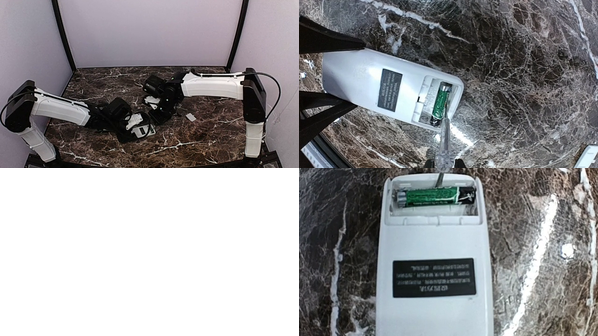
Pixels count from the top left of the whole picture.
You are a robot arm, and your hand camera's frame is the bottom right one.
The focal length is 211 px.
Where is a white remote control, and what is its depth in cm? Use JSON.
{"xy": [434, 328], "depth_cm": 8.4}
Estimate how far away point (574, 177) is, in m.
0.120
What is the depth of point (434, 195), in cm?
10.9
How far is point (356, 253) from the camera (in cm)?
12.5
